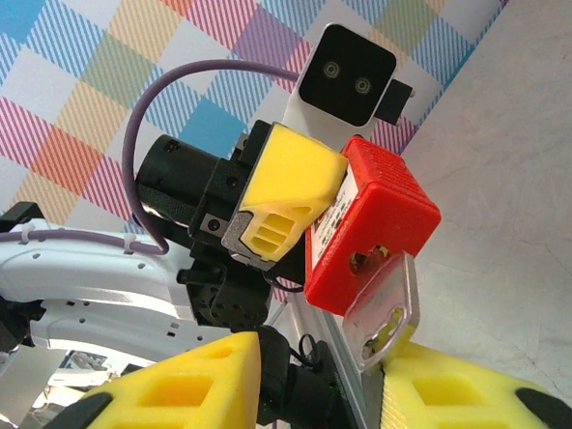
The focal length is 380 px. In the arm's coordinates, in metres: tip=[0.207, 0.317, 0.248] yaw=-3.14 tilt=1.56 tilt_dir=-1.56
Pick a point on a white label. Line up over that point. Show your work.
White label: pixel (323, 230)
Spot straight below the gripper: below the image
Error right in the image ≈ 0.015 m
Error up in the image ≈ 0.031 m
Image right, in the arm's axes = (cos(yaw), sin(yaw)) = (cos(-3.14), sin(-3.14)) = (-1.000, -0.002)
Image up, in the arm's axes = (-sin(yaw), cos(yaw)) = (0.002, -1.000)
Move = error right * image right + error up * image up = 0.015 * (-1.000, -0.002) + 0.031 * (0.002, -1.000) = (-0.015, -0.031) m
Target = tip + move = (0.207, 0.317) + (-0.015, -0.031) = (0.192, 0.286) m
Length of the move = sqrt((-0.015)^2 + (-0.031)^2) = 0.034 m
Lined up before the move (within 0.02 m)? 0.034 >= 0.02, so no
